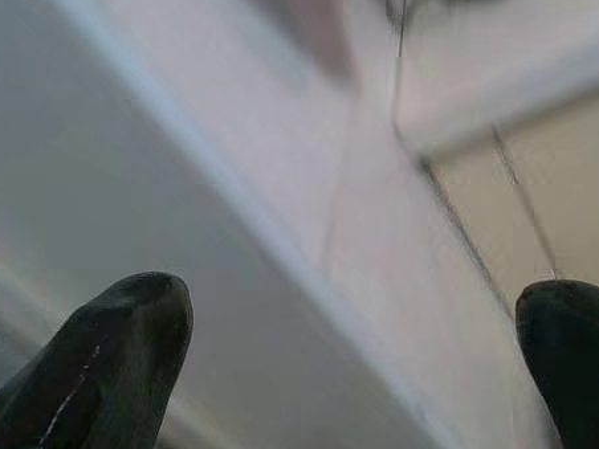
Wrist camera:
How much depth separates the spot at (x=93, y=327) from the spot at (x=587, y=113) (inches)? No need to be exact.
14
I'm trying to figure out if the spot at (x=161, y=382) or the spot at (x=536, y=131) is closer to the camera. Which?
spot at (x=161, y=382)
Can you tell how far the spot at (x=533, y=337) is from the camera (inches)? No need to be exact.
4
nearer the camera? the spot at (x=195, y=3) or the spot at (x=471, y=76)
spot at (x=195, y=3)
